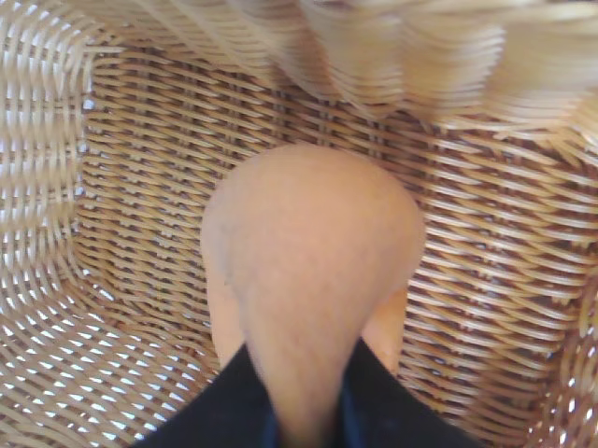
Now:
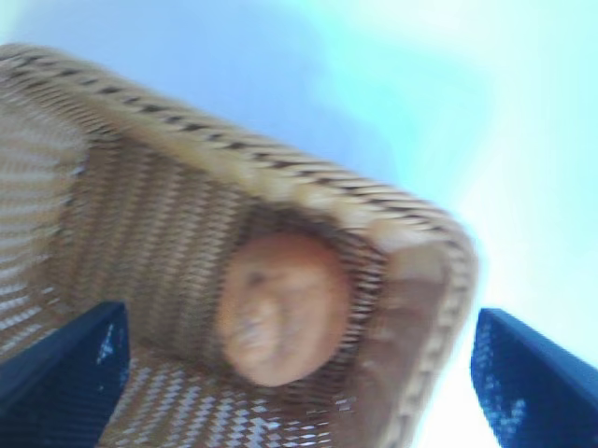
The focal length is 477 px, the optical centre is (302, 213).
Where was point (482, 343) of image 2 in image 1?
on the gripper
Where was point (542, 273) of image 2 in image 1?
out of view
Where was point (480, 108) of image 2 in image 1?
out of view
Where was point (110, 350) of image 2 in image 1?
on the gripper
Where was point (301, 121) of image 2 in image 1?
out of view
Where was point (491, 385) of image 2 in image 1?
on the gripper
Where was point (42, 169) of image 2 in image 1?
[38, 104]
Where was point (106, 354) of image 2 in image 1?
on the gripper
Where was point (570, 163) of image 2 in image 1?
out of view
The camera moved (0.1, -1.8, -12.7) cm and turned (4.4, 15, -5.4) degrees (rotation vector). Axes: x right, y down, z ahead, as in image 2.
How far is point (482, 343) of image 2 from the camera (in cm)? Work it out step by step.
In image 1: it moves with the camera, so can't triangulate
Depth by eye ~ 11.6 cm
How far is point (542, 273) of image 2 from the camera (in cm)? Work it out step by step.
In image 1: out of view, so can't triangulate
Depth by eye ~ 30.6 cm
